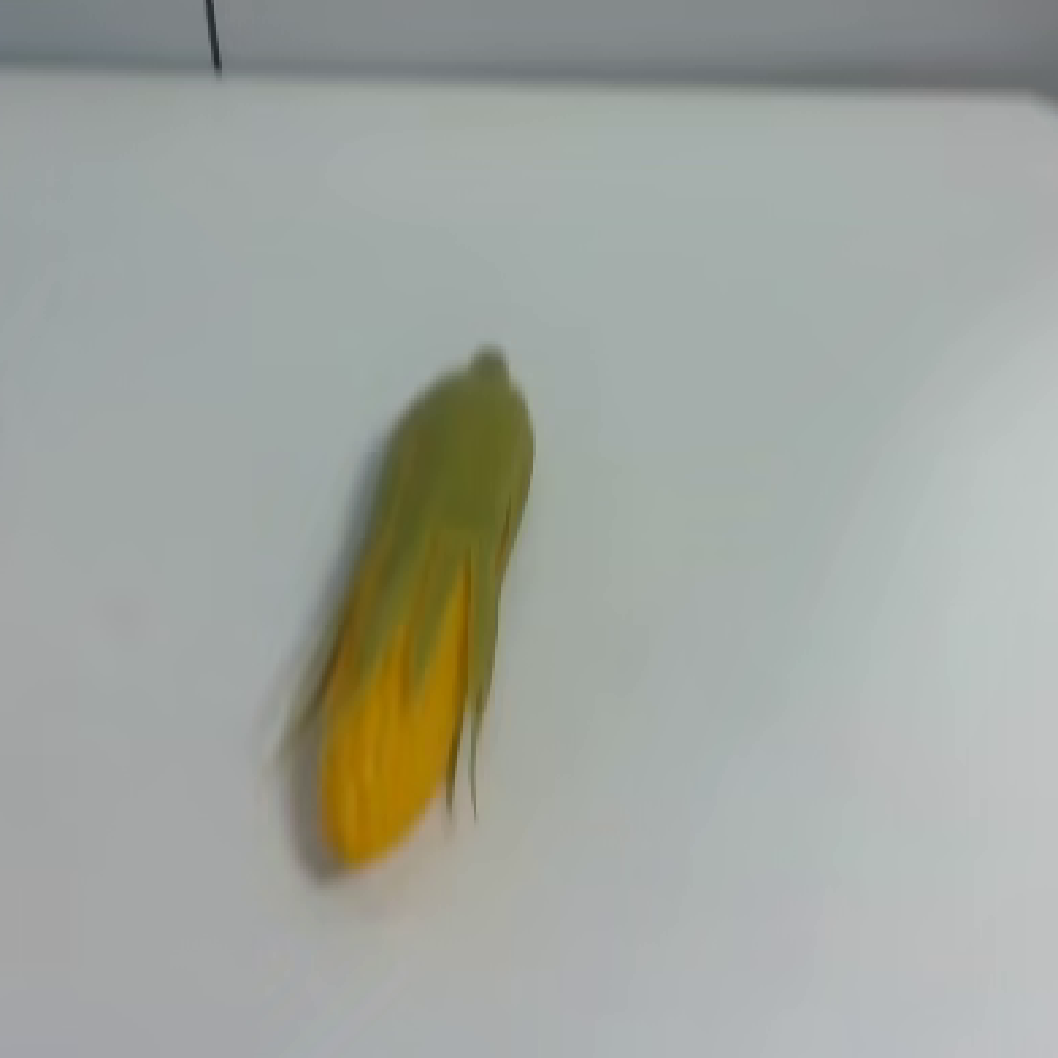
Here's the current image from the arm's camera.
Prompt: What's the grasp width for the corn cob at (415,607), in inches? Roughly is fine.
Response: 2 in

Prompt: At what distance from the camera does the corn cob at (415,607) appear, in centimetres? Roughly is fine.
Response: 48 cm

